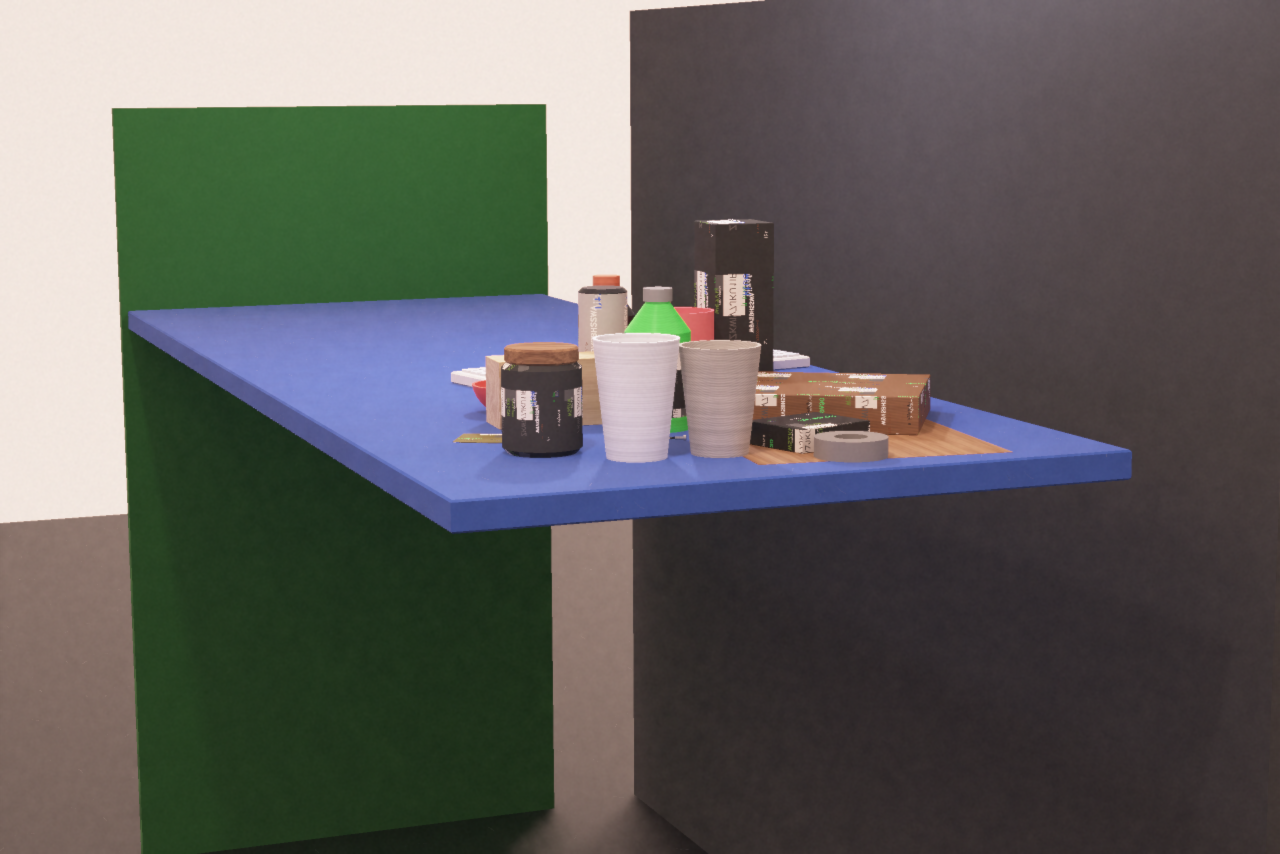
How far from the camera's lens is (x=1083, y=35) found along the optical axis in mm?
2549

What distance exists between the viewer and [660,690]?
3.886 meters

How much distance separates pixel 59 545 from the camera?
621.5 cm

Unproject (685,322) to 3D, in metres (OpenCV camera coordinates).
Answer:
(0.049, -0.112, 2.453)

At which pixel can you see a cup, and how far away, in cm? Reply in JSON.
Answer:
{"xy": [636, 393], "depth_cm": 213.7}

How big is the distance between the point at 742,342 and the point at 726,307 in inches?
11.94

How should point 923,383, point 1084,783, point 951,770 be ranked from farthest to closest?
point 951,770 → point 1084,783 → point 923,383

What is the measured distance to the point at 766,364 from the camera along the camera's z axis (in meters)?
2.537

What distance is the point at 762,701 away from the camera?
11.443 feet

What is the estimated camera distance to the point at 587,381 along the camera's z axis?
7.801 ft

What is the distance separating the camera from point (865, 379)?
2.434m

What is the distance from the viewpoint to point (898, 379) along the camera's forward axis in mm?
2433

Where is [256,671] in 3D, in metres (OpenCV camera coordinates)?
(-0.624, 0.398, 3.735)

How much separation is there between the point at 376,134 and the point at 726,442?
1666 millimetres

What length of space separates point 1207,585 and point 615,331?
0.676 meters

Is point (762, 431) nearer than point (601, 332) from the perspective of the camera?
Yes

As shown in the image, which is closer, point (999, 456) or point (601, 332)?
point (999, 456)

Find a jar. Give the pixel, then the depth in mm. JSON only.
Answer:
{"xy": [541, 400], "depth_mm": 2168}

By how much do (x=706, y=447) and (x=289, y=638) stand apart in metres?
1.726
